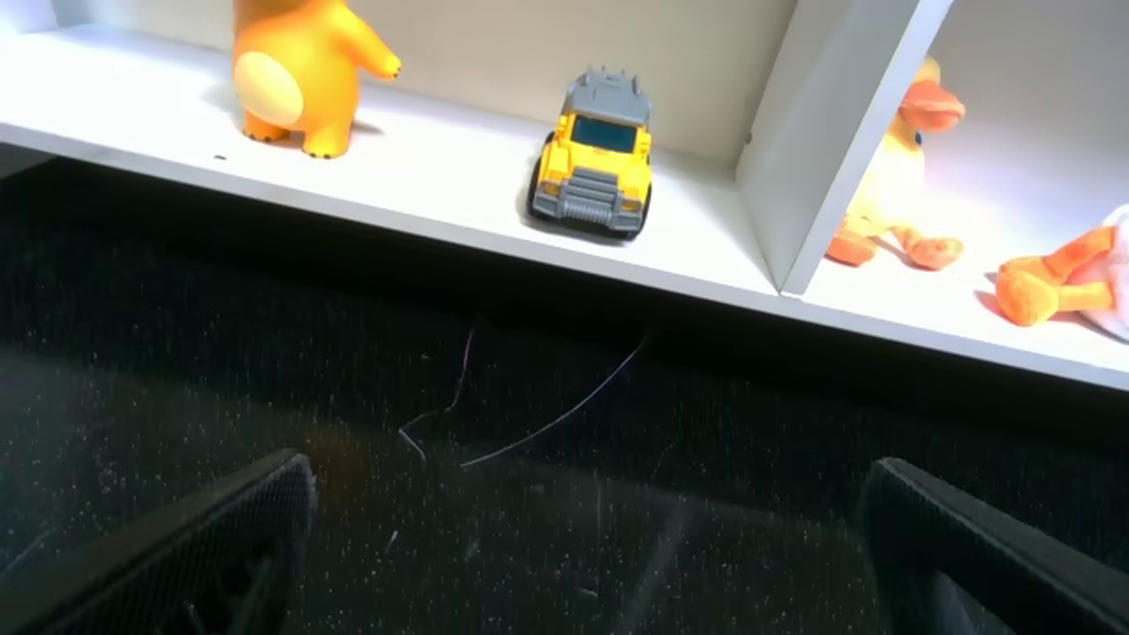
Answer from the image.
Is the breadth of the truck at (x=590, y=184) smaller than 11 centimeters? yes
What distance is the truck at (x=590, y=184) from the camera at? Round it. The camera is 27 centimeters from the truck at (x=590, y=184).
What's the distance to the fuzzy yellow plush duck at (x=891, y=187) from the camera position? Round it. Depth: 33 centimeters.
